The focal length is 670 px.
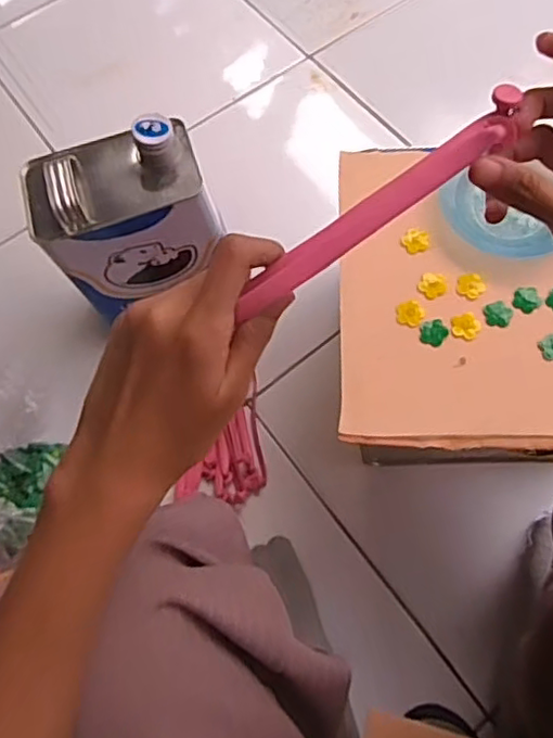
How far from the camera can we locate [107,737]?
33.7cm

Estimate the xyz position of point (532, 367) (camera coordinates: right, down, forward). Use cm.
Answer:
(20.5, -0.2, 51.6)

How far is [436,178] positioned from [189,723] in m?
0.282

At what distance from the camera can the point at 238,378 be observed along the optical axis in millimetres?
301

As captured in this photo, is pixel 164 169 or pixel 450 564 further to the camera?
pixel 450 564

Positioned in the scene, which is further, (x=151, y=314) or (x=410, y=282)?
(x=410, y=282)

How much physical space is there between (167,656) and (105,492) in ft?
0.343

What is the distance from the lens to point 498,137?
25.2 centimetres

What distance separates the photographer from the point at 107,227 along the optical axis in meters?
0.649

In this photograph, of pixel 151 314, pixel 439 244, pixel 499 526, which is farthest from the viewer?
pixel 499 526

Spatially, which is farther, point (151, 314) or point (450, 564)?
point (450, 564)

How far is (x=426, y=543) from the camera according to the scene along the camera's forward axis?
752 mm

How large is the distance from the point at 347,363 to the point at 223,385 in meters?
0.256

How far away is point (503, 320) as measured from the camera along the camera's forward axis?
0.531 metres

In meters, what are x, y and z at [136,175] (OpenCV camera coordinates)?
(-0.137, -0.193, 0.655)

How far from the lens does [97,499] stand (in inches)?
11.79

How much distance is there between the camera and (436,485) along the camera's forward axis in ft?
2.490

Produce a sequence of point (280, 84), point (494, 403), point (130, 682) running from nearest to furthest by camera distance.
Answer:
1. point (130, 682)
2. point (494, 403)
3. point (280, 84)

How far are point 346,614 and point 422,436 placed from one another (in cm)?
27.0

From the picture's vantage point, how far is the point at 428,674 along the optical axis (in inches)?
26.77

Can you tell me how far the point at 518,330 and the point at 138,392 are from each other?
0.346m

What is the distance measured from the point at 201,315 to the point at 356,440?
264 millimetres

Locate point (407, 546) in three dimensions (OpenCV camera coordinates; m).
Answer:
(0.147, 0.190, 0.761)
